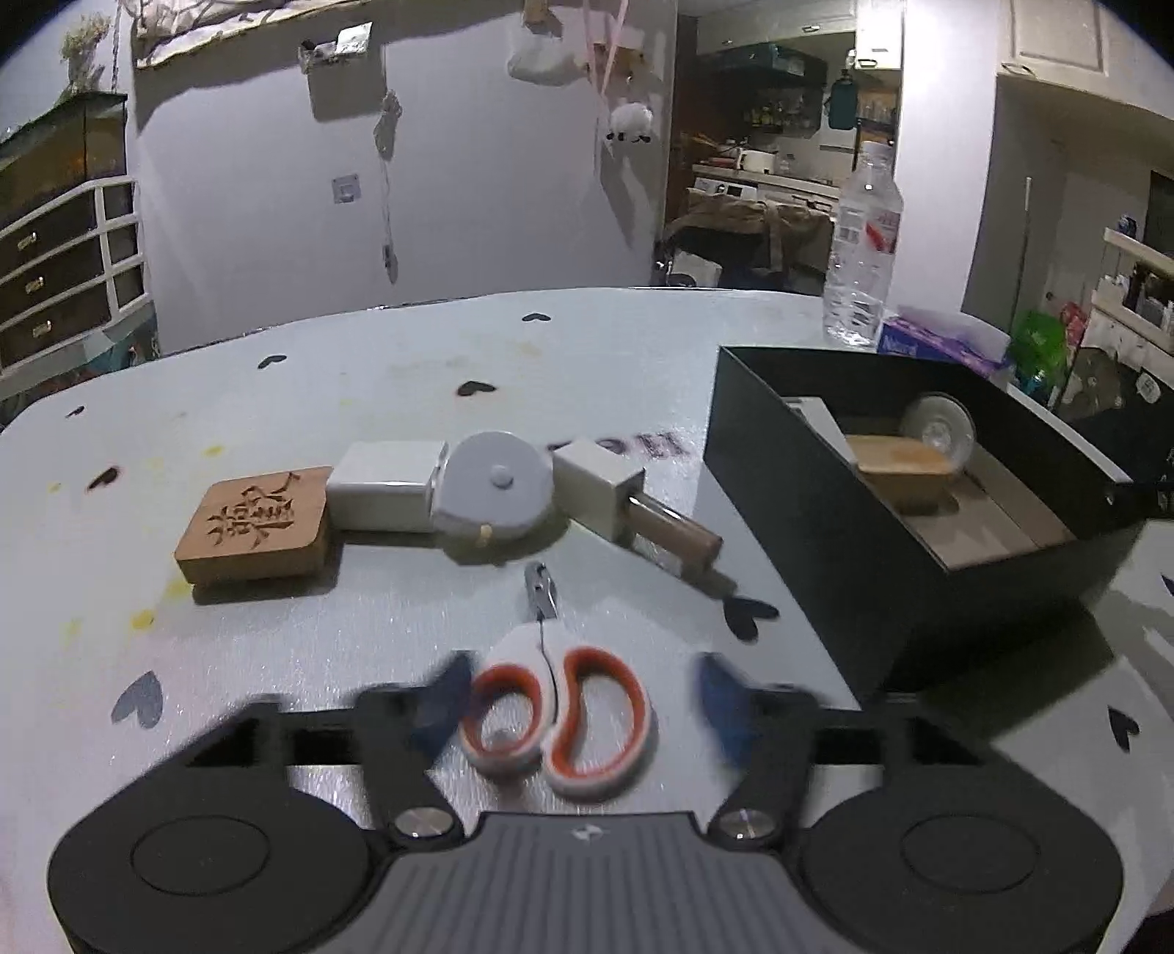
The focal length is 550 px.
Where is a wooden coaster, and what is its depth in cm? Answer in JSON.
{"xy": [254, 528], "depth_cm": 21.2}
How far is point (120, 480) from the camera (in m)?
0.273
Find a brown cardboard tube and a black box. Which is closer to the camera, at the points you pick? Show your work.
Brown cardboard tube: pixel (650, 518), depth: about 22.7 cm
Black box: pixel (902, 621), depth: about 15.1 cm
Depths: 15.1 < 22.7
Answer: black box
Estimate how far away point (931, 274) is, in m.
1.395
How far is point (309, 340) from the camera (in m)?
0.454
